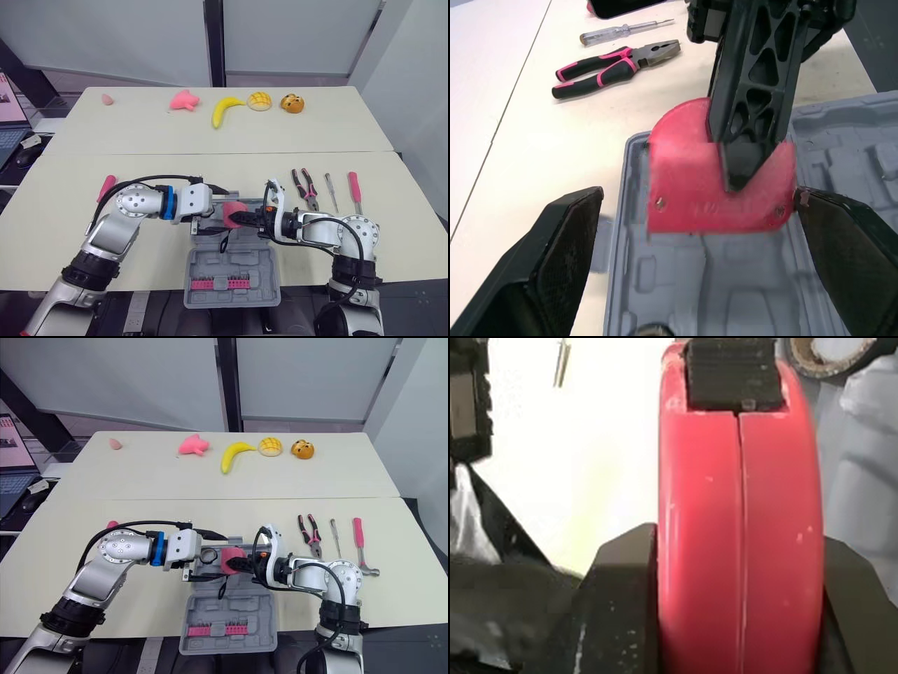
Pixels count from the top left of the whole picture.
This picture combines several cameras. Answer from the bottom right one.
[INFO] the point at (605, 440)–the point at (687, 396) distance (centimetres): 31
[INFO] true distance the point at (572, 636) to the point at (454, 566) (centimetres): 9
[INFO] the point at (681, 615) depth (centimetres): 6
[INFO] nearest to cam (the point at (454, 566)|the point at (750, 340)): point at (750, 340)
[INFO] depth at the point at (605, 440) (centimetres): 38
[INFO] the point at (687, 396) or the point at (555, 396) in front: point at (687, 396)
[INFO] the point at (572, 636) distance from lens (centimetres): 7
